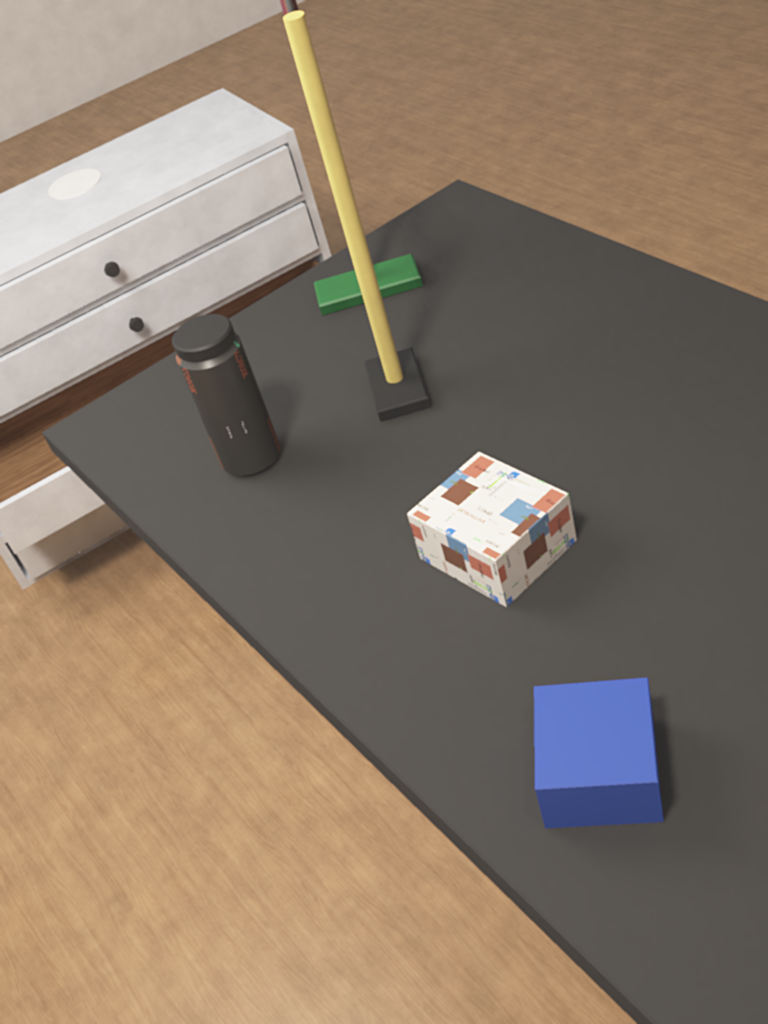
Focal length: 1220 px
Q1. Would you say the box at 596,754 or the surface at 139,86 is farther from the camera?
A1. surface at 139,86

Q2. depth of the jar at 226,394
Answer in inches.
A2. 43.2

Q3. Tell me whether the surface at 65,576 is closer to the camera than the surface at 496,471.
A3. No

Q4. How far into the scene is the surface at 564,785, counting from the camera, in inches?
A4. 30.9

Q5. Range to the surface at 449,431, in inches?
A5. 45.2

